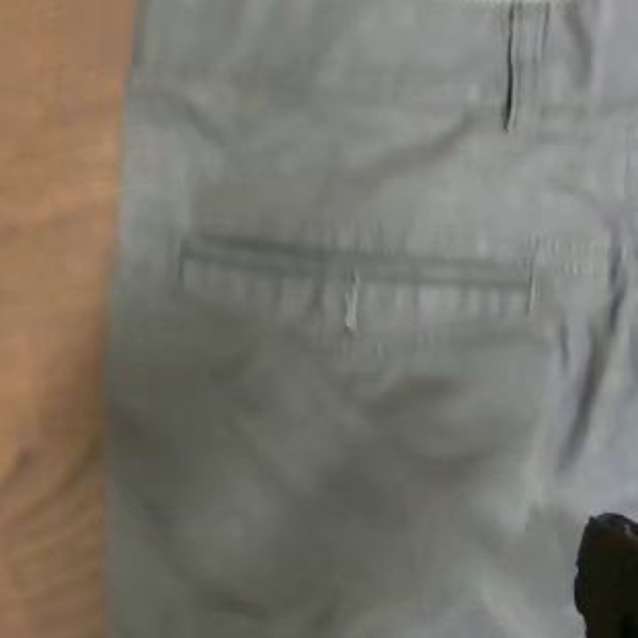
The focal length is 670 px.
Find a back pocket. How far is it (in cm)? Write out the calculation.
Pixel: (347, 298)
Endpoints: (181, 282), (529, 310)
Span in pixels = √((529 - 181)² + (310 - 282)²) = 349 px
True span ≈ 13.3 cm
Depth = focal length · true span / span in pixels = 670 · 13.3 / 349 = 25.5 cm
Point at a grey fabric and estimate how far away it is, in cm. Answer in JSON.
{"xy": [515, 288], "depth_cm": 24.9}
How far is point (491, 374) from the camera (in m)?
0.25
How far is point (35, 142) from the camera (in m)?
0.27
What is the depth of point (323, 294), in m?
0.26
